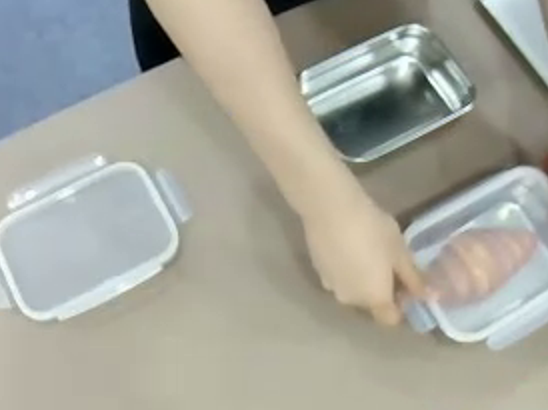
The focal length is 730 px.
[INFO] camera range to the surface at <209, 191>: 31 in.
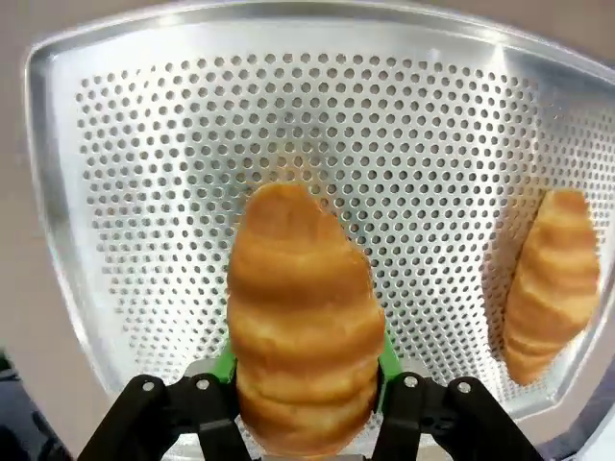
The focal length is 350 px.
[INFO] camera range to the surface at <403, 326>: 8 in.
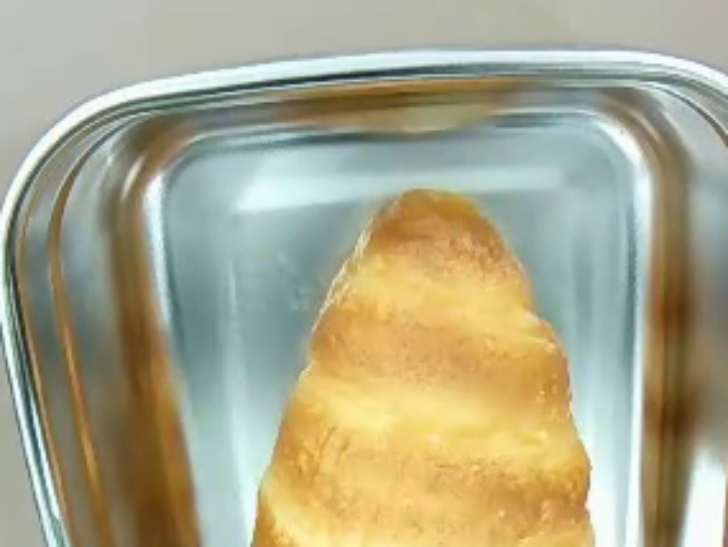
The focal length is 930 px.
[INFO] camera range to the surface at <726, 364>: 6 in.
